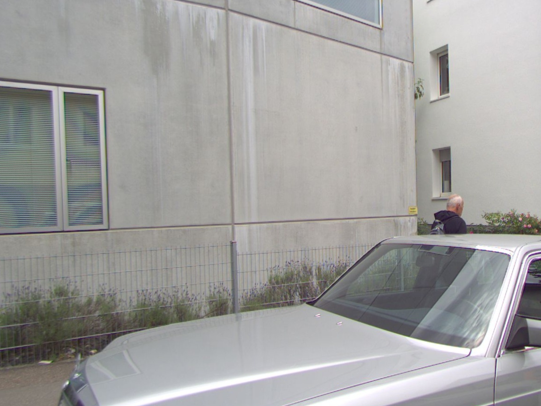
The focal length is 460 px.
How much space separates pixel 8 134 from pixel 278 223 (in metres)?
13.6

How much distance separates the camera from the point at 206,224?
21.4 ft

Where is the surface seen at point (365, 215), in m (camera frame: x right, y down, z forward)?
(1.73, 0.21, 8.16)

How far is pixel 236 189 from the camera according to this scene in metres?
6.70

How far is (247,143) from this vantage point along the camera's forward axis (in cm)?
680

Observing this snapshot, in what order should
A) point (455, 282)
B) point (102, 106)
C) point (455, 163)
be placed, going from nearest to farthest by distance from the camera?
point (455, 282) < point (102, 106) < point (455, 163)

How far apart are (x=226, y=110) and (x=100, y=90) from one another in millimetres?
1596

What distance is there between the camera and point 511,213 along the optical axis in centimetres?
1188

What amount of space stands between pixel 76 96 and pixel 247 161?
2254mm

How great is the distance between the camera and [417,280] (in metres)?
3.54

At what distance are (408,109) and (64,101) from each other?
235 inches

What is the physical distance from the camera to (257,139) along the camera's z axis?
6.89 metres

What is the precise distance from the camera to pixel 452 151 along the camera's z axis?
13928 mm

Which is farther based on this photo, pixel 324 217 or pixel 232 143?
pixel 324 217

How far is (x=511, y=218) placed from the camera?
10542 mm

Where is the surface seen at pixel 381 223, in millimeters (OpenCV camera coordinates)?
(2054, 366, 8336)

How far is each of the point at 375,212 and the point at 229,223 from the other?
2.96 meters

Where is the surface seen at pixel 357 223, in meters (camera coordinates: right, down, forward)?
(1.54, 0.35, 8.00)

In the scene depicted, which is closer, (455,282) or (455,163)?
(455,282)

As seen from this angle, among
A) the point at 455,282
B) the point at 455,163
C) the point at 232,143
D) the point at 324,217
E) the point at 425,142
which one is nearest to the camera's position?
the point at 455,282

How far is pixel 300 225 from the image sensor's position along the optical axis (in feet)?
24.0

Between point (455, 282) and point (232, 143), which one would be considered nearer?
point (455, 282)

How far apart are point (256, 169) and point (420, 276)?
3.84 m
